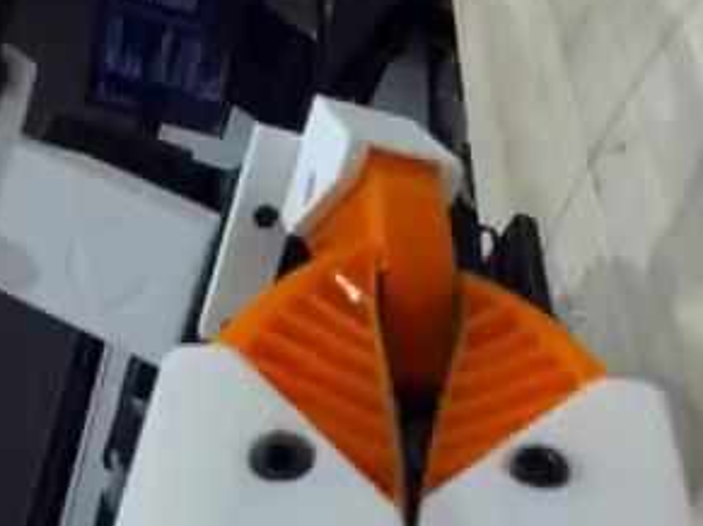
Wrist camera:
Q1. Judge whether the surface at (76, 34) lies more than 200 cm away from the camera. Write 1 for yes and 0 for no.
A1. 1

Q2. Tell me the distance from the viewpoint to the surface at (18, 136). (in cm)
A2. Roughly 31.5 cm.

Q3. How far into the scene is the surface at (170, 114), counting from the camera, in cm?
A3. 222.7 cm or so.

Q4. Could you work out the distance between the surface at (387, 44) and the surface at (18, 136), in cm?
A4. Just about 79.7 cm.

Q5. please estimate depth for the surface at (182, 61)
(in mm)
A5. About 2159 mm.

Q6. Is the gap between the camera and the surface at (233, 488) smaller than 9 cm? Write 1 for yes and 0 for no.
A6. 0

